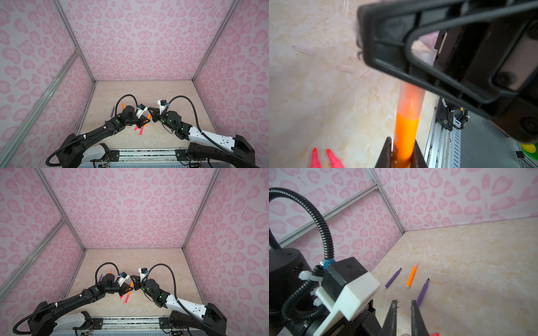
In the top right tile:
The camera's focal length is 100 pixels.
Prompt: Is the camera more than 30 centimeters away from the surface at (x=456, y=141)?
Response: yes

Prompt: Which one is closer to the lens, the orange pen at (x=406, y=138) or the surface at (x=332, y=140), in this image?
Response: the orange pen at (x=406, y=138)

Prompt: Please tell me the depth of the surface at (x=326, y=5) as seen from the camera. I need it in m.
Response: approximately 0.350 meters

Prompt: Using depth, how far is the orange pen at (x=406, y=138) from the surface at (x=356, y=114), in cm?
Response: approximately 21.2 centimeters

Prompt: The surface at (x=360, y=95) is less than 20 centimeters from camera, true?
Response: no

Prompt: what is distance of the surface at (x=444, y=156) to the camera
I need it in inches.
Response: approximately 12.4 inches

